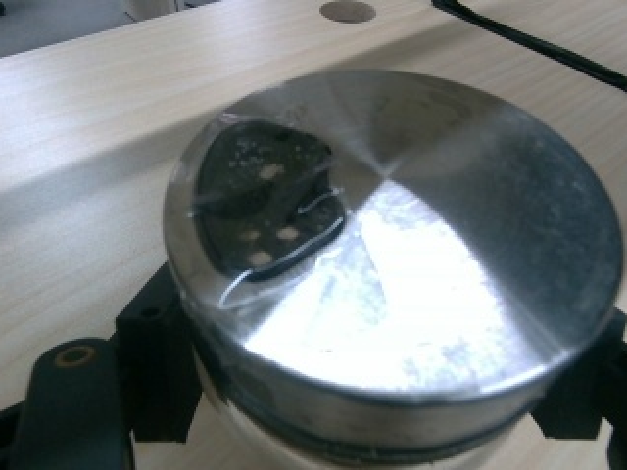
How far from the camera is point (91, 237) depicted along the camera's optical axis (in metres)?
0.217

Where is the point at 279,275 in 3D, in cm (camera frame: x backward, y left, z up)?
(-6.2, 0.5, -0.6)

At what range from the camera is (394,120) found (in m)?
0.082

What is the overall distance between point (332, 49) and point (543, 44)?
7.49 inches

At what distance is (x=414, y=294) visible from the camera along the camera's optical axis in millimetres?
60

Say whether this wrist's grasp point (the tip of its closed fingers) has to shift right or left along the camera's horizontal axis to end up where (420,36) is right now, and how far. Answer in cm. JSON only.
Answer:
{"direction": "right", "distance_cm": 8.7}

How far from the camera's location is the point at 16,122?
0.899ft

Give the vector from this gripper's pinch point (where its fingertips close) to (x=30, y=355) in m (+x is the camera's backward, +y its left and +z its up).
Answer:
(-0.063, 0.128, -0.043)

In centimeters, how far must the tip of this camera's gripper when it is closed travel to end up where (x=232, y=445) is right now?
8.5

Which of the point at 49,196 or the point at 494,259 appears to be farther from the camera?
the point at 49,196

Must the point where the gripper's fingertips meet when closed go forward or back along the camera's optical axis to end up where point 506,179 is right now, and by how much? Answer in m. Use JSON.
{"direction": "back", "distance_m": 0.040}

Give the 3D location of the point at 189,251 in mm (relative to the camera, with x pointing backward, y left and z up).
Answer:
(-64, 19, -3)

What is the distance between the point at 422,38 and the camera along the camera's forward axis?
0.382 metres

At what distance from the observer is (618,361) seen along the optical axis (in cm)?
7.2

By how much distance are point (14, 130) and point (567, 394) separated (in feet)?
1.047

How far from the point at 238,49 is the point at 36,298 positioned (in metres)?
0.250

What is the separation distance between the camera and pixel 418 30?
1.291 ft

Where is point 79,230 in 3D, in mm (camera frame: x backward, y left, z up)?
(-220, 121, 2)

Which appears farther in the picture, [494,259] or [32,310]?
[32,310]

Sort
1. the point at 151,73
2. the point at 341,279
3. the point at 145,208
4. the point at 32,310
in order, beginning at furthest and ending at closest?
the point at 151,73 → the point at 145,208 → the point at 32,310 → the point at 341,279

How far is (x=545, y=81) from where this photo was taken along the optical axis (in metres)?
0.345

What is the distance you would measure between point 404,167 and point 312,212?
0.019 metres

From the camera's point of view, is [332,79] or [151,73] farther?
[151,73]

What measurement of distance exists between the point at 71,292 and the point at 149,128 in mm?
127

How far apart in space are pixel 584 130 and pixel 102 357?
341 millimetres

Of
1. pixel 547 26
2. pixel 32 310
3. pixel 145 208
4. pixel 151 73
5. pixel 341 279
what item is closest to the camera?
pixel 341 279

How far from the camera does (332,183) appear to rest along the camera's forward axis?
72 millimetres
